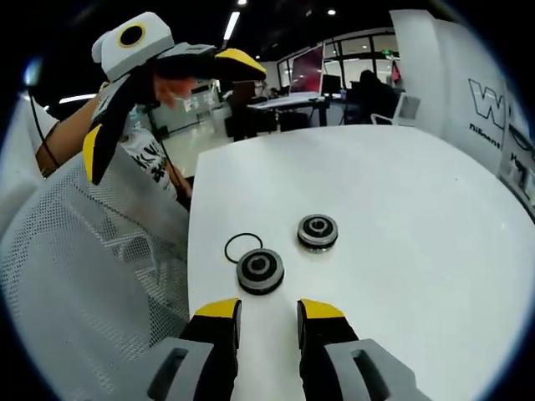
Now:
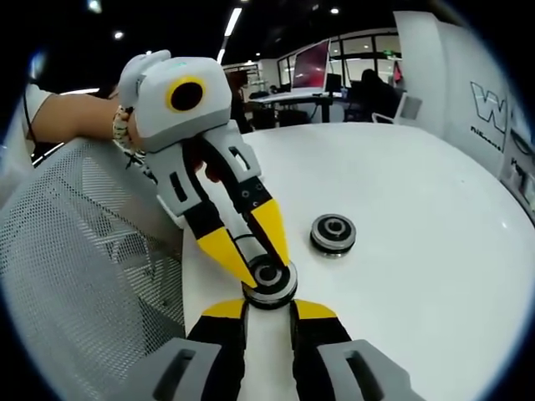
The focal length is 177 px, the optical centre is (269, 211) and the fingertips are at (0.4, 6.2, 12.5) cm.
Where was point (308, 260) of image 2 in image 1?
[294, 254]
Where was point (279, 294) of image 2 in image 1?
[268, 281]
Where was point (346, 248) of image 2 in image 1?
[329, 243]
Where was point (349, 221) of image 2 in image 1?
[332, 220]
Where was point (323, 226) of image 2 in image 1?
[308, 225]
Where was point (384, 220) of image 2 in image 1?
[369, 219]
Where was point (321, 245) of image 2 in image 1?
[306, 241]
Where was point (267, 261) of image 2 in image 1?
[257, 255]
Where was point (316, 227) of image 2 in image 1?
[302, 226]
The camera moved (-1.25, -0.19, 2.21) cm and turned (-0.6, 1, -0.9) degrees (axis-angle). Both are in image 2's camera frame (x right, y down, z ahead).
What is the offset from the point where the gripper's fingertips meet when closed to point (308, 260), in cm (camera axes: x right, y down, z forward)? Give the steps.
Match in image 1: (294, 254)
Lens distortion: small
Without the rotation = (294, 254) rotated by (0.6, -1, 0.9) degrees = (290, 252)
Disparity in x = 290 - 308 = -18 px
Pixels from centre = 290 - 269 = 21 px
Depth = (focal length × move right - pixels from centre × move ahead) / disparity = (177 × (-1.25) - 21 × 2.21) / (-18) = (-221.25 - 46.41) / (-18) = -267.66 / (-18) = 14.9 cm
Right of the camera ≈ 3.3 cm
Down from the camera ≈ 4.3 cm
Offset = (right, down, depth) - fingertips = (3.3, 4.3, 14.9) - (0.4, 6.2, 12.5) = (2.9, -1.9, 2.4) cm
Between the fingers? no
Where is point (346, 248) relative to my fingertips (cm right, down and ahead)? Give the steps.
Match in image 1: (329, 243)
Lens distortion: too large to triangulate
Depth by eye ≈ 13.8 cm
Right of the camera ≈ 6.5 cm
Down from the camera ≈ 3.1 cm
Offset = (right, down, depth) - fingertips = (6.5, 3.1, 13.8) - (0.4, 6.2, 12.5) = (6.1, -3.1, 1.3) cm
Between the fingers? no
